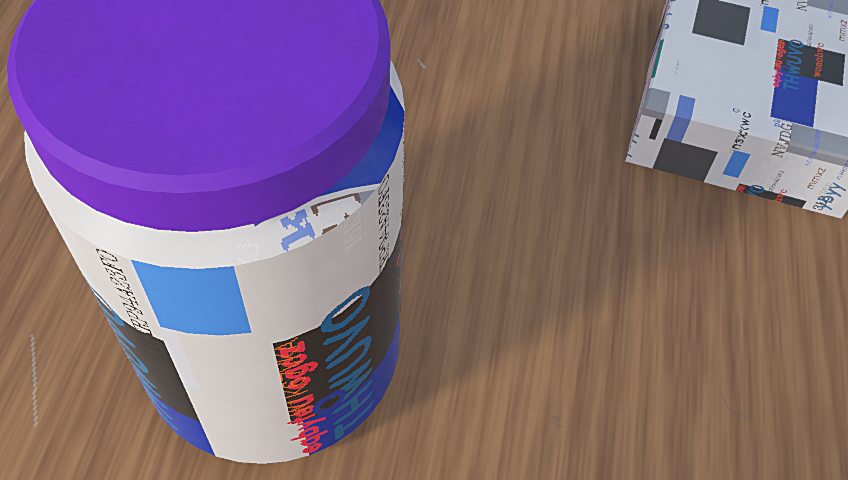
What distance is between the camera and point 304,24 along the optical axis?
16.1 centimetres

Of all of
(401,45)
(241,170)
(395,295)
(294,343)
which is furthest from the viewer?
(401,45)

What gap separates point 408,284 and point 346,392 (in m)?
0.062

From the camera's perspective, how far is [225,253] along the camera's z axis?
15.6 centimetres

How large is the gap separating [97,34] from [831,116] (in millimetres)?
222

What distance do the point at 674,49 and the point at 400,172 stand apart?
15.1cm

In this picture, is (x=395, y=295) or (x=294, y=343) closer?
(x=294, y=343)

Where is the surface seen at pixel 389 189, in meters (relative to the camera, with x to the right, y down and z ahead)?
(-0.007, -0.010, 0.175)

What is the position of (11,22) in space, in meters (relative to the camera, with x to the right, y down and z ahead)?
(-0.151, -0.080, 0.332)

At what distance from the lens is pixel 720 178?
29.7cm

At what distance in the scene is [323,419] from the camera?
224 mm

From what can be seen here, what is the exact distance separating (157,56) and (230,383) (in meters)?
0.074

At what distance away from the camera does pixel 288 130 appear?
0.485 feet

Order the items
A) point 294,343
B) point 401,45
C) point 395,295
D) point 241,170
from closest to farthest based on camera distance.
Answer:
point 241,170
point 294,343
point 395,295
point 401,45

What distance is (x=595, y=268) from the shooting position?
0.923ft

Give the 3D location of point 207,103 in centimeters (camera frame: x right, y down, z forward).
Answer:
(-3.6, -2.3, 15.0)

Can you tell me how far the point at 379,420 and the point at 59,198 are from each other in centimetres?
11.9

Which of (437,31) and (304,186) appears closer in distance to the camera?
(304,186)

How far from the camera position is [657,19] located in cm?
34.4

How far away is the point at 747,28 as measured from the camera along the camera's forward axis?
0.302 m

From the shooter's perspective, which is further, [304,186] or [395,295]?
[395,295]

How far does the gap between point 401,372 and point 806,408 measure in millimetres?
116

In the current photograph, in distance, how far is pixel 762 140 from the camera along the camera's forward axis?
10.92 inches
